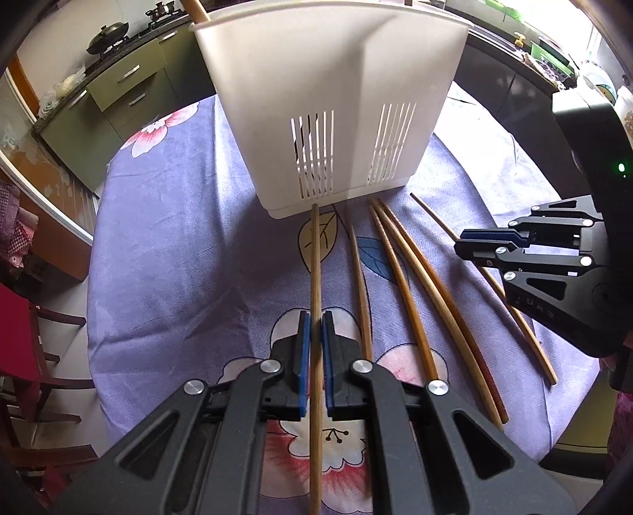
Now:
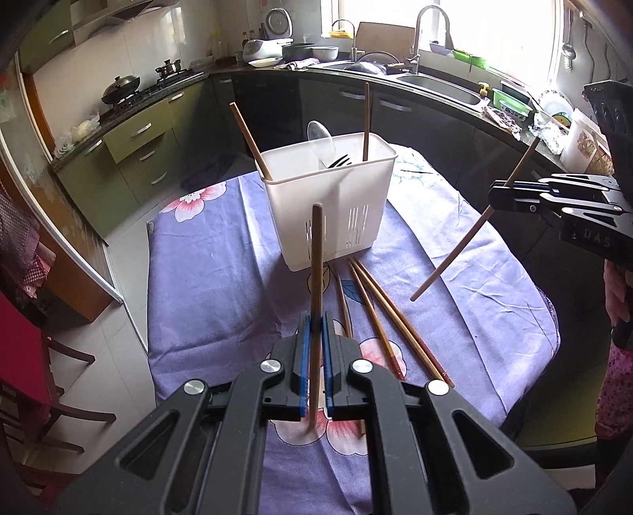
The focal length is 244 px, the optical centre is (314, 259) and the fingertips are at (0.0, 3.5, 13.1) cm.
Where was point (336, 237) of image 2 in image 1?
[351, 159]
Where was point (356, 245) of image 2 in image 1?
[384, 180]
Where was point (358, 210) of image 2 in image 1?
[396, 112]
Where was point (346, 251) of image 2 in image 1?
[367, 188]
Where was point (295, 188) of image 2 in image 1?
[262, 35]
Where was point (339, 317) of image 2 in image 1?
[351, 304]
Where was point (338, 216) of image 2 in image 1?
[358, 118]
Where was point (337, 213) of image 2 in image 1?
[357, 110]
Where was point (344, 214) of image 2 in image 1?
[371, 114]
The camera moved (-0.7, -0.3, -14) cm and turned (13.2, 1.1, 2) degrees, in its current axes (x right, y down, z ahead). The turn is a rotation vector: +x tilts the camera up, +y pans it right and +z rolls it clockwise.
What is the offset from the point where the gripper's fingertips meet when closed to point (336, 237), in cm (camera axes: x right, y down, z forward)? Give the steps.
Same point in image 1: (351, 159)
Lens distortion: too large to triangulate
Depth ≈ 30.6 cm
Right of the camera = (x − centre x) × depth / focal length = (336 − 314) × 30.6 / 244 = 2.8 cm
Down from the camera = (y − centre y) × depth / focal length = (237 − 259) × 30.6 / 244 = -2.8 cm
Offset = (right, down, depth) − fingertips = (2.8, -2.8, 30.6) − (0.0, 3.5, 13.1) = (2.8, -6.3, 17.5) cm
Between the fingers? no
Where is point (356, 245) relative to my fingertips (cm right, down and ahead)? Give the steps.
Same point in image 1: (384, 180)
Lens distortion: too large to triangulate
Depth ≈ 33.9 cm
Right of the camera = (x − centre x) × depth / focal length = (356 − 314) × 33.9 / 244 = 5.8 cm
Down from the camera = (y − centre y) × depth / focal length = (245 − 259) × 33.9 / 244 = -1.9 cm
Offset = (right, down, depth) − fingertips = (5.8, -1.9, 33.9) − (0.0, 3.5, 13.1) = (5.8, -5.4, 20.8) cm
Between the fingers? no
